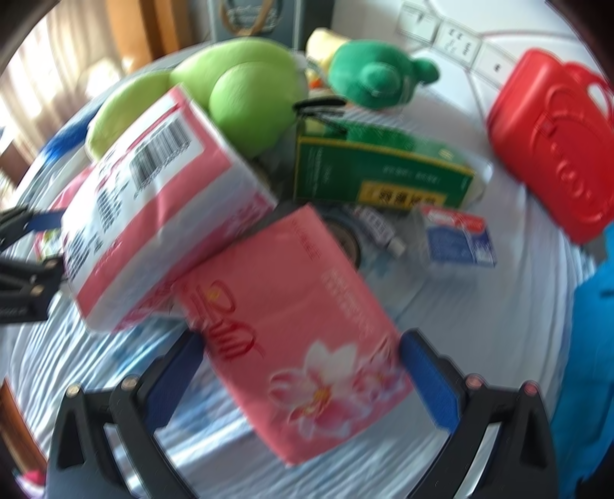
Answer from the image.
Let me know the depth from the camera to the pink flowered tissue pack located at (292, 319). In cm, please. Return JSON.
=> {"value_cm": 10.8}
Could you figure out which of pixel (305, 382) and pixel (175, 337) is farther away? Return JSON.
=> {"value": "pixel (175, 337)"}
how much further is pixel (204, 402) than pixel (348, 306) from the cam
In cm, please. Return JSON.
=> {"value_cm": 2.2}
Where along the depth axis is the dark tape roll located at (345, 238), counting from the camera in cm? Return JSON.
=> {"value_cm": 17.6}
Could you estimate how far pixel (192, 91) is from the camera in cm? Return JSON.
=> {"value_cm": 12.9}
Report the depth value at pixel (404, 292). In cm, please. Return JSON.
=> {"value_cm": 17.2}
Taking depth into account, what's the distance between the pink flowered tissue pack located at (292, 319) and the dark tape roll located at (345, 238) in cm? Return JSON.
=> {"value_cm": 8.9}
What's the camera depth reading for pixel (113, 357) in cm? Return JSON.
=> {"value_cm": 13.5}
